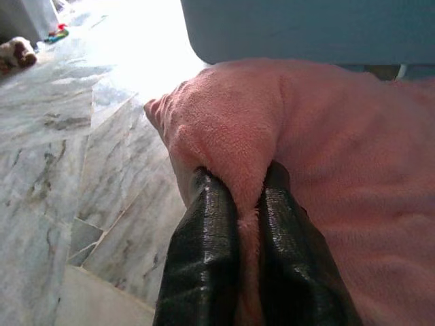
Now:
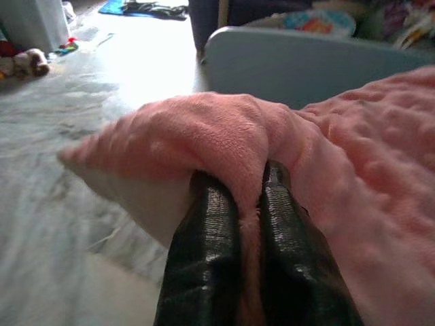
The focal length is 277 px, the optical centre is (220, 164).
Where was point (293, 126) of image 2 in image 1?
moved
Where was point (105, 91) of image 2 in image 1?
[96, 74]
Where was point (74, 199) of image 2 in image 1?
[56, 198]
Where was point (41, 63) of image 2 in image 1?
[26, 52]
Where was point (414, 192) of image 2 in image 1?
out of view
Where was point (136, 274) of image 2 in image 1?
[129, 292]
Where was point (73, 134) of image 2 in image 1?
[59, 124]
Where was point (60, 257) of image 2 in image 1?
[36, 272]
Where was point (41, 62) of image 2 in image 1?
[27, 52]
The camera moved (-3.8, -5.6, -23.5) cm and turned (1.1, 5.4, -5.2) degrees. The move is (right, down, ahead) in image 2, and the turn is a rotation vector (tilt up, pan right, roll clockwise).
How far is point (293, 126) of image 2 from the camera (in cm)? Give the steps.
In image 1: it moved, so can't triangulate
Depth ~ 11.8 cm
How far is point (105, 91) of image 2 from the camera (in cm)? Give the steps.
In image 1: (96, 74)
Lens distortion: small
Without the rotation = (96, 74) rotated by (-1.1, -5.4, 5.2) degrees = (73, 63)
Shift in x = 73 - 105 = -32 px
Pixels from centre = 73 - 220 = -147 px
Depth = (focal length * move right - pixels from centre * move ahead) / shift = (277 * (-3.8) - (-147) * (-23.5)) / (-32) = (-1052.6 - 3454.5) / (-32) = -4507.1 / (-32) = 140.8 cm
